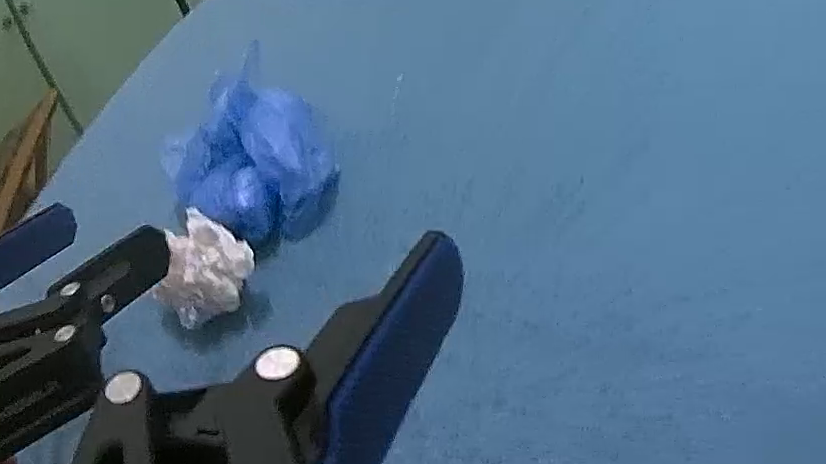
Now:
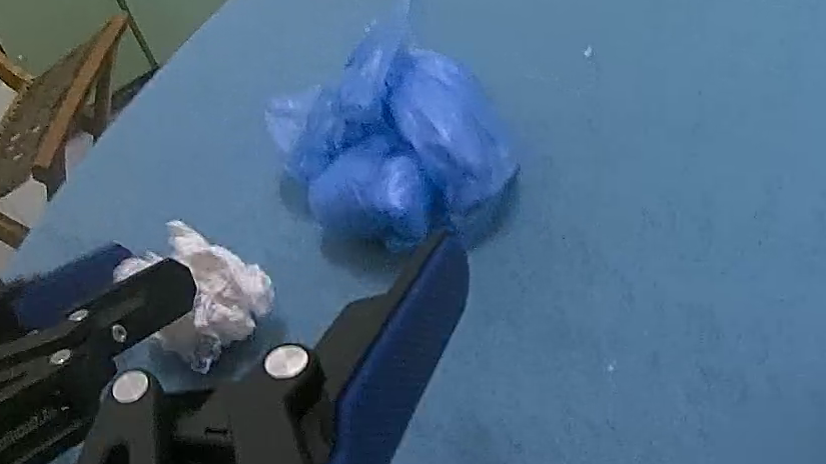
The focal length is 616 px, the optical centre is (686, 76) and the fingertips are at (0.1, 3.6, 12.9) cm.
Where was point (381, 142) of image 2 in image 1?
[236, 159]
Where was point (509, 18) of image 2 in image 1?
[348, 57]
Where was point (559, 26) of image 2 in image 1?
[384, 58]
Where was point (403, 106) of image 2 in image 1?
[247, 130]
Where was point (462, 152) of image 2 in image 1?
[288, 160]
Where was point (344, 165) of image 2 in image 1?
[210, 180]
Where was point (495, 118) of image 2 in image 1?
[322, 134]
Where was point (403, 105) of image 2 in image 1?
[247, 129]
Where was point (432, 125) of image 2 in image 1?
[267, 142]
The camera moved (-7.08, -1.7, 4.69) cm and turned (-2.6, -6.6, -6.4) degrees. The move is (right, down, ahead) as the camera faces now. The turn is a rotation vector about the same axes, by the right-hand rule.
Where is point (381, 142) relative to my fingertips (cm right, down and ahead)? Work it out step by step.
Same point in image 1: (236, 159)
Lens distortion: large, but it mostly cancels out here
Corrected for the turn = (236, 159) rotated by (2.6, 6.6, 6.4) degrees = (334, 83)
Shift in y = 83 - 142 = -59 px
Pixels from centre = 83 - 76 = 7 px
Depth = (focal length * move down - pixels from centre * move ahead) / shift = (616 * (-1.7) - 7 * 4.69) / (-59) = (-1047.2 - 32.83) / (-59) = -1080.03 / (-59) = 18.3 cm
Right of the camera: about -10.0 cm
Down from the camera: about 2.2 cm
Offset = (right, down, depth) - fingertips = (-10.0, 2.2, 18.3) - (0.1, 3.6, 12.9) = (-10.1, -1.4, 5.4) cm
Between the fingers? no
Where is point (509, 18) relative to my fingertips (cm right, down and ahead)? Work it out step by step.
Same point in image 1: (348, 57)
Lens distortion: too large to triangulate
Depth by eye: about 30.0 cm
Right of the camera: about -8.9 cm
Down from the camera: about -2.9 cm
Offset = (right, down, depth) - fingertips = (-8.9, -2.9, 30.0) - (0.1, 3.6, 12.9) = (-9.0, -6.5, 17.1) cm
Between the fingers? no
